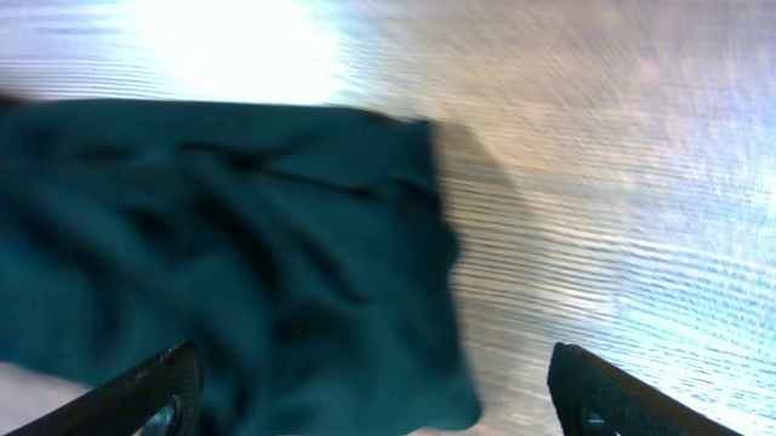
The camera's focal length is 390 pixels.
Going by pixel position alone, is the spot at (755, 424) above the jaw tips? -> No.
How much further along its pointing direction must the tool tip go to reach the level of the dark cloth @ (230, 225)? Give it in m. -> About 0.096 m.
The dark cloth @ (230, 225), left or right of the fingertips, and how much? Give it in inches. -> 2.9 in left.
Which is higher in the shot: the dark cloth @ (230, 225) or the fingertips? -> The dark cloth @ (230, 225).
